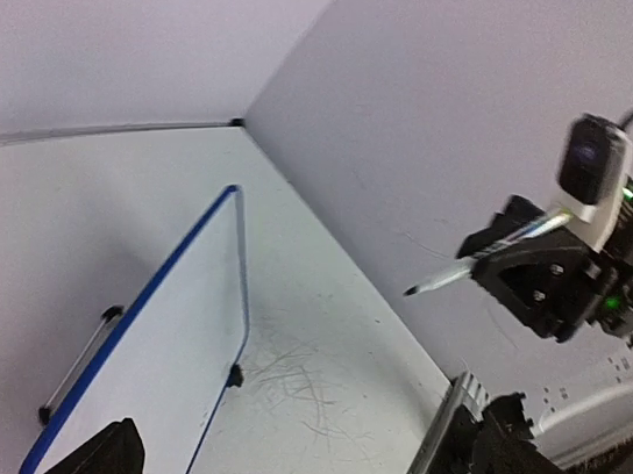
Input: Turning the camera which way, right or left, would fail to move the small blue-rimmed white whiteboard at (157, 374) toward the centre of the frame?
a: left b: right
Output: b
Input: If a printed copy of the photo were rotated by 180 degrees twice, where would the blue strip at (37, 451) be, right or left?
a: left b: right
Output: a
